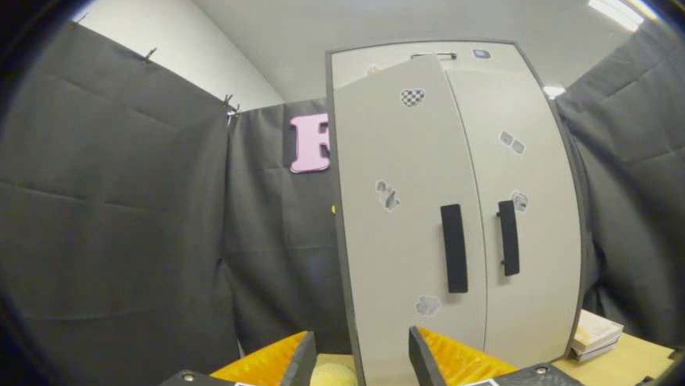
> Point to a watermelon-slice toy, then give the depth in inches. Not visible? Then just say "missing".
missing
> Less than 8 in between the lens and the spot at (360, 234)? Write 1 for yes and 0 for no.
0
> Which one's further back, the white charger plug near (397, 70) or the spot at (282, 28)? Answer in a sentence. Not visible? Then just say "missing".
missing
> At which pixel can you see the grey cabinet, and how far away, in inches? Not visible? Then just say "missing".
(457, 232), 13.8 in
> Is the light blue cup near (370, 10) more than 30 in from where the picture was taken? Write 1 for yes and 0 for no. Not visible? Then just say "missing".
missing
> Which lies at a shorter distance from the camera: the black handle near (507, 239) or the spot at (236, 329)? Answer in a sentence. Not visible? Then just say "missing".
It looks like the black handle near (507, 239) is nearer.
